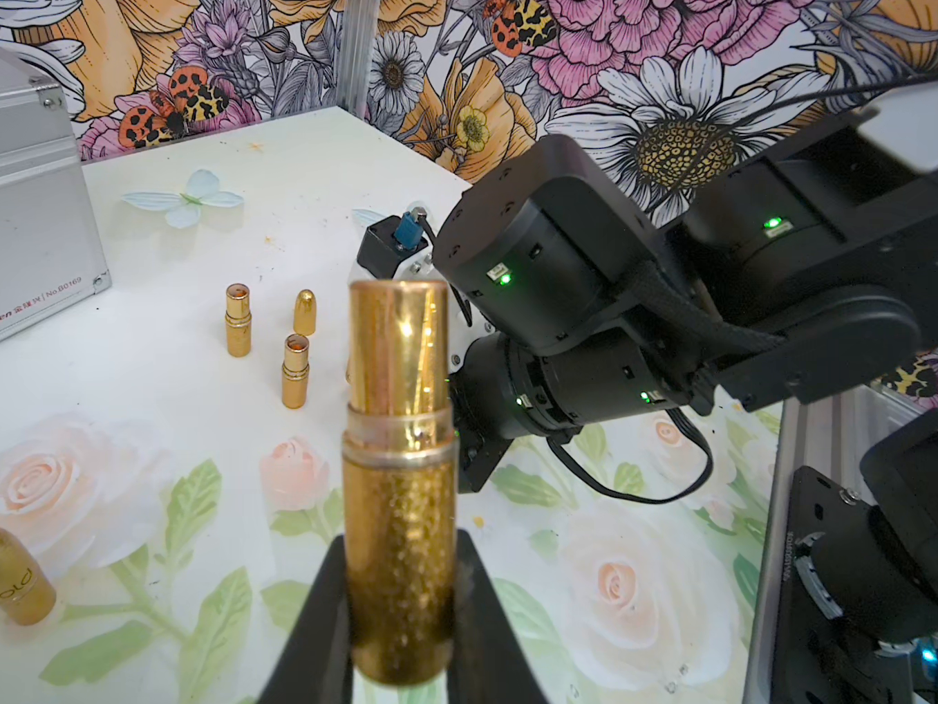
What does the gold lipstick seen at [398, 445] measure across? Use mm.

18 millimeters wide.

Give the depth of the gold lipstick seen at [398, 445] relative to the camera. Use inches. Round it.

That's 3 inches.

